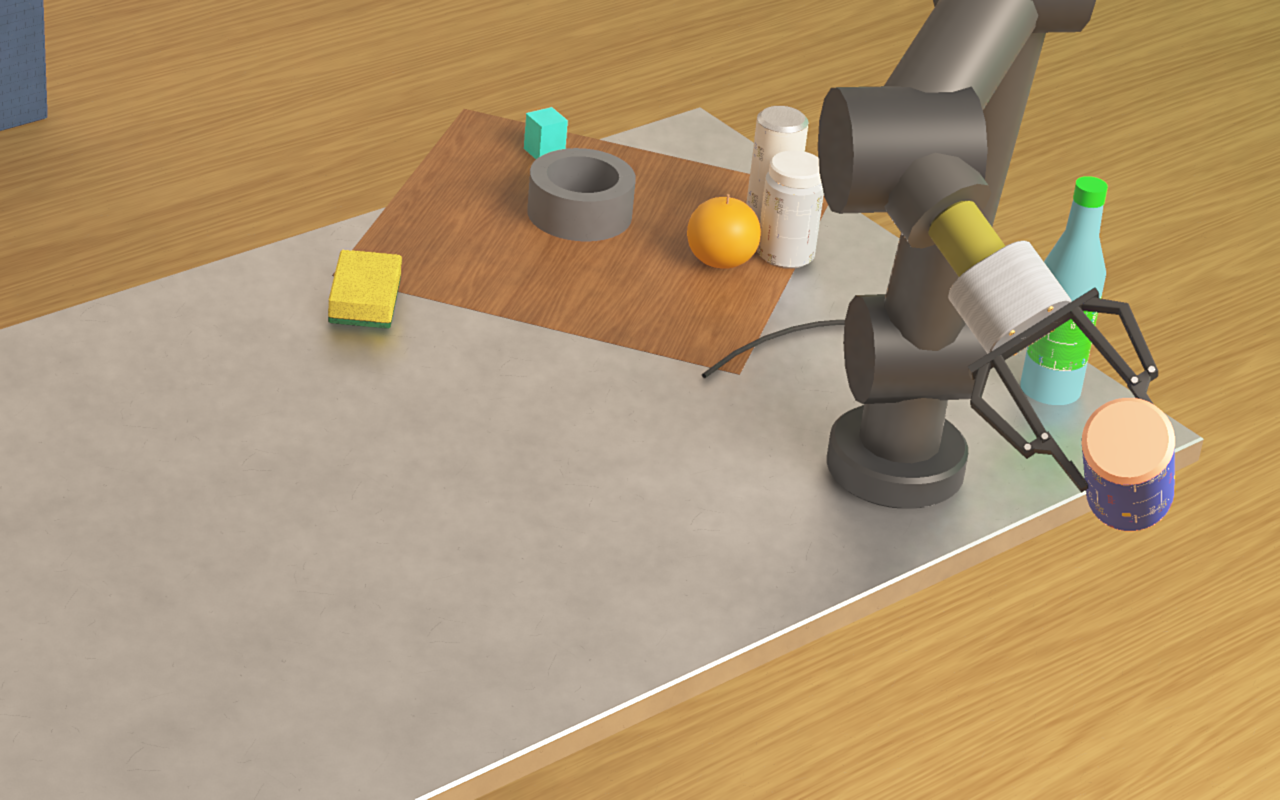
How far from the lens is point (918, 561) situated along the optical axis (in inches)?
99.88

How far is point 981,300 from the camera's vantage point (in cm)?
213.2

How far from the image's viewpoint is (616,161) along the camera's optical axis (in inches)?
117.59

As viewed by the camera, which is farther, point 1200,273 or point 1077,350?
point 1200,273

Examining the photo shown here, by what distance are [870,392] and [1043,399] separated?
0.296m

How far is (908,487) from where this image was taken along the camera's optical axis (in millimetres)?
2583

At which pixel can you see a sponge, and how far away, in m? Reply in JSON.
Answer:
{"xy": [364, 289], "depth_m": 2.775}

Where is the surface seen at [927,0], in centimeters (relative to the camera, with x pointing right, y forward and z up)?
(54.4, 536.7, 75.5)

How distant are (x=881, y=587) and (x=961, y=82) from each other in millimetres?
512

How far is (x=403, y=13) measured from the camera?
5137mm

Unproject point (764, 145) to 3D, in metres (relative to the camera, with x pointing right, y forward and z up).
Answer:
(0.128, 2.916, 0.261)

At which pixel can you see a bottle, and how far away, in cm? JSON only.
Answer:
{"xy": [1077, 274], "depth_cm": 268.4}

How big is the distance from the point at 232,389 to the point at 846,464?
58.0 centimetres

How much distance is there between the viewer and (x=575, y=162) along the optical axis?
299.3 centimetres

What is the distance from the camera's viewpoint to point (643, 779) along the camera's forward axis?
349.7 centimetres

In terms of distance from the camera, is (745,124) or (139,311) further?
(745,124)

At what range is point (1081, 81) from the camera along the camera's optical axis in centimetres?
514.6

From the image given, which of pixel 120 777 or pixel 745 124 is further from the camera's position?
pixel 745 124

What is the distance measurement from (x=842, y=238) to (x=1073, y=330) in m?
0.357
